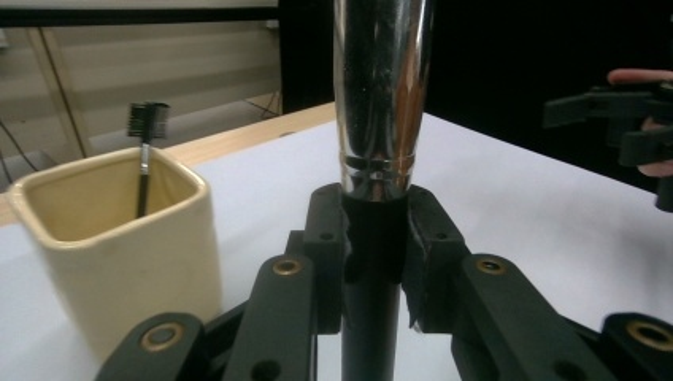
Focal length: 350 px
Looking through the camera, the thin spoolie located at (148, 124) is about 22.5 cm away.
From the look of it, the brush located at (378, 119) is 6.8 cm from the camera.
Point (219, 151) appears at a camera distance of 49.8 cm.
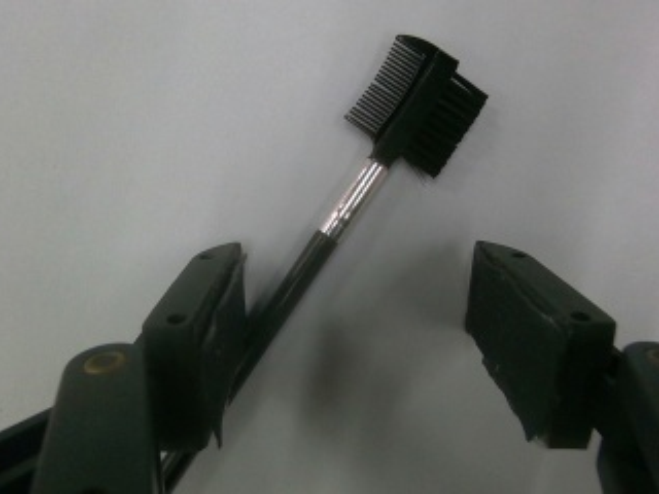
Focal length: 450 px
Looking through the camera, point (1, 400) is about 10.4 cm away.
From the look of it, point (571, 38) is 10.7 cm from the camera.
The small black brow comb-and-brush located at (419, 101) appears at a camera distance of 10.2 cm.
